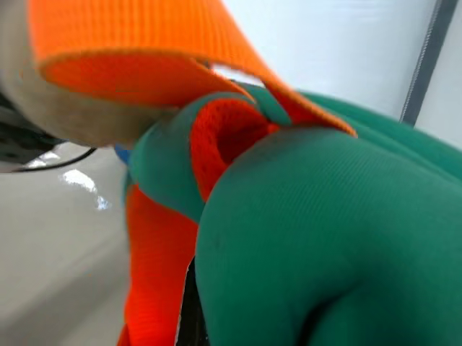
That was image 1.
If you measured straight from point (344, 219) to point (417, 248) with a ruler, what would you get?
0.5 inches.
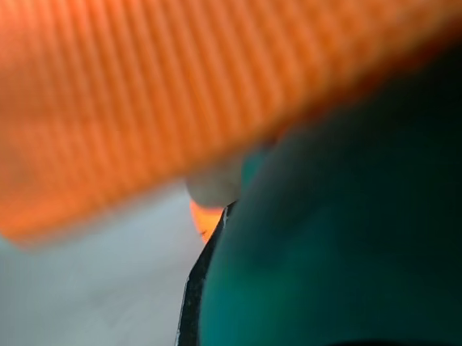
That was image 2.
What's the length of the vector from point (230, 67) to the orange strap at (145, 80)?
0.6 inches.
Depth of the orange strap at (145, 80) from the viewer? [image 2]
2.2 inches.
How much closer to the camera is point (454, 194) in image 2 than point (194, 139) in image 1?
1.2 inches.
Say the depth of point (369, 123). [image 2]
1.9 inches.
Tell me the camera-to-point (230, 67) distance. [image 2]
2.4 inches.
